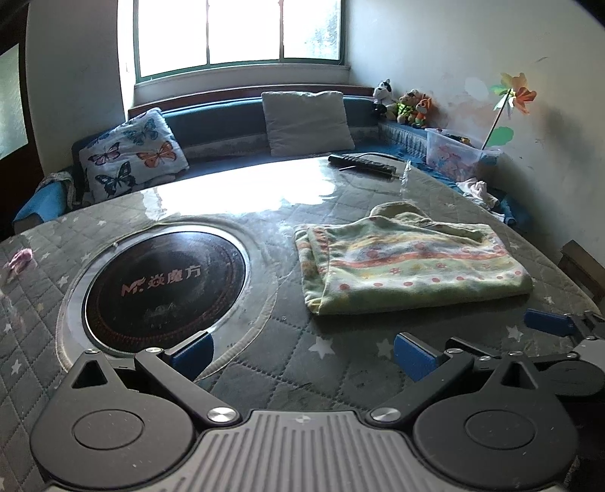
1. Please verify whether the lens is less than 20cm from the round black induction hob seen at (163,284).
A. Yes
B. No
B
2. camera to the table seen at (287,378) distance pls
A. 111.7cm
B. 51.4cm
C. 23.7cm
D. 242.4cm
C
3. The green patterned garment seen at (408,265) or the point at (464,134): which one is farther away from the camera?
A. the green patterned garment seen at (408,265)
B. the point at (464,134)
B
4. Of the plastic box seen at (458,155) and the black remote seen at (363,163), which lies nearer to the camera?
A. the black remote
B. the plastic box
A
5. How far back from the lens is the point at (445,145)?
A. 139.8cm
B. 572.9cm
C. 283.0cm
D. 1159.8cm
A
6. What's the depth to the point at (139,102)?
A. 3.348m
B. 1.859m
B
